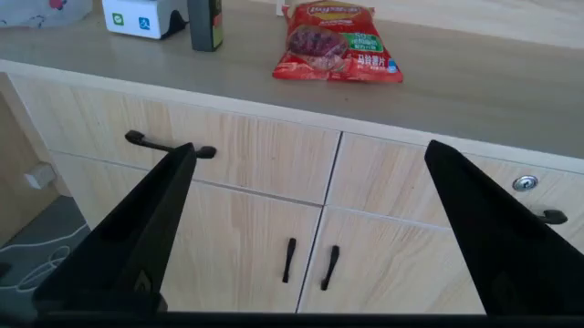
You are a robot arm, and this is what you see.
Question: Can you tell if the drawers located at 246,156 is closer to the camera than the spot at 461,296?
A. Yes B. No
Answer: A

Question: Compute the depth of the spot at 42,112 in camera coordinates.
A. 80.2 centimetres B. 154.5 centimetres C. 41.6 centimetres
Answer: C

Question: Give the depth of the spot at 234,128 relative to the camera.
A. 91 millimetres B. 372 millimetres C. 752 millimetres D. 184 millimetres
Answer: B

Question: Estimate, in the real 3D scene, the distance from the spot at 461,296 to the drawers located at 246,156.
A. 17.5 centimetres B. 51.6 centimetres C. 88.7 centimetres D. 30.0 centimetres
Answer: B

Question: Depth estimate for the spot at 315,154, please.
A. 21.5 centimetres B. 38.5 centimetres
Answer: B

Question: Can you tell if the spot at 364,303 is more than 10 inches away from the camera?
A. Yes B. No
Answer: A

